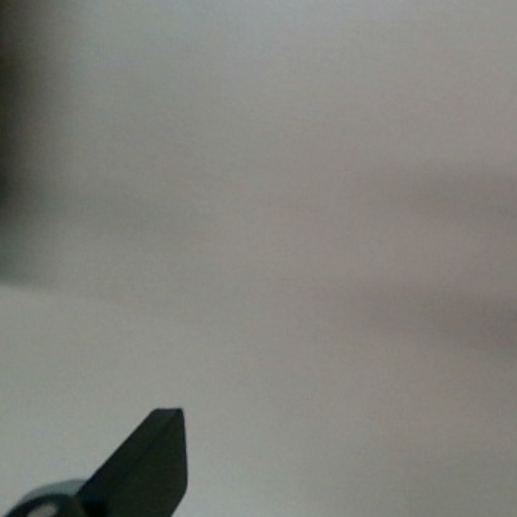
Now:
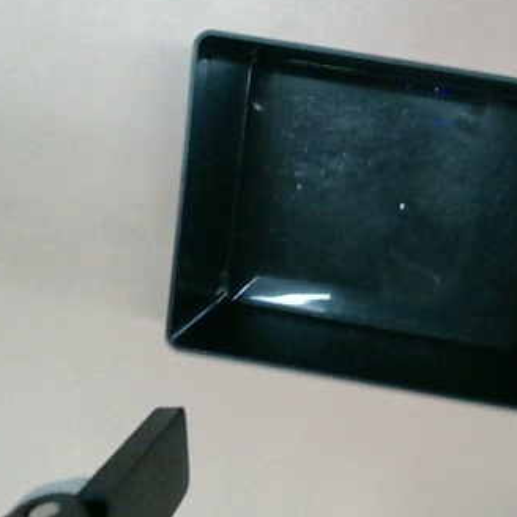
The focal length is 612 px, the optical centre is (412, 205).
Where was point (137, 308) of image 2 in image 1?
[385, 349]
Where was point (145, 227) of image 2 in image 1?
[396, 250]
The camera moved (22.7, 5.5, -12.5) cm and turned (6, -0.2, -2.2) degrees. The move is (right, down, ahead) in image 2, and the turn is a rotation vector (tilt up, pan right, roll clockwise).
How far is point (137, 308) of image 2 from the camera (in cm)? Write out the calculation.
In image 1: (385, 349)
Lens distortion: small
With the camera's turn undone = (385, 349) rotated by (-6, 0.2, 2.2) degrees = (379, 417)
Disparity in x = 379 - 137 = 242 px
Pixels from centre = 379 - 412 = -33 px
Depth = (focal length * move right - pixels from centre * move ahead) / disparity = (612 * 22.7 - (-33) * (-12.5)) / 242 = (13892.4 - 412.5) / 242 = 13479.9 / 242 = 55.7 cm
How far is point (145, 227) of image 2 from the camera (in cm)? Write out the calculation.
In image 1: (396, 250)
Lens distortion: small
With the camera's turn undone = (396, 250) rotated by (-6, 0.2, 2.2) degrees = (395, 315)
Disparity in x = 395 - 145 = 250 px
Pixels from centre = 395 - 412 = -17 px
Depth = (focal length * move right - pixels from centre * move ahead) / disparity = (612 * 22.7 - (-17) * (-12.5)) / 250 = (13892.4 - 212.5) / 250 = 13679.9 / 250 = 54.7 cm
